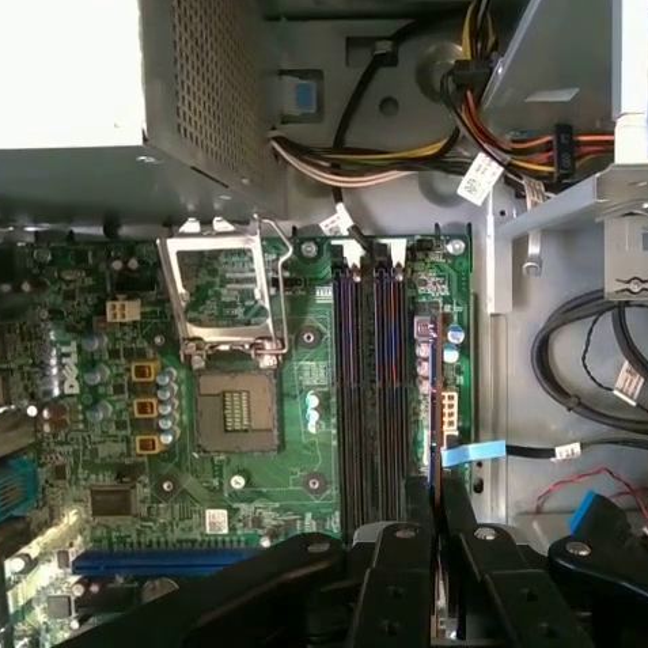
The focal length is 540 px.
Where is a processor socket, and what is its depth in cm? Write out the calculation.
Location: (235, 405)
Edges: (196, 411), (276, 411)
Span in the image = 276 - 196 = 80 px
Actual span ≈ 4.0 cm
Depth = focal length * actual span / span in the image = 540 * 4.0 / 80 = 27.0 cm
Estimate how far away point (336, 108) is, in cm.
26.6
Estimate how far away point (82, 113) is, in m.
0.12
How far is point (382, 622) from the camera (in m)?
0.08
